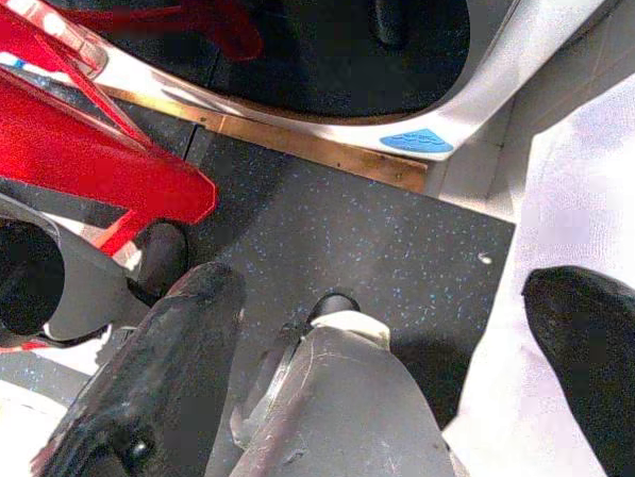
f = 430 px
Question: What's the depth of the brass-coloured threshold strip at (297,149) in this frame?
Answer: 69.5 centimeters

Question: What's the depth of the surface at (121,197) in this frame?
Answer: 47.0 centimeters

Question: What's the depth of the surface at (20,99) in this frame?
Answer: 33.6 centimeters

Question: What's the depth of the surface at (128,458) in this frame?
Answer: 5.4 centimeters

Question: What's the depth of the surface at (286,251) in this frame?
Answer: 62.5 centimeters

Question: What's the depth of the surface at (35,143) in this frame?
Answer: 35.3 centimeters

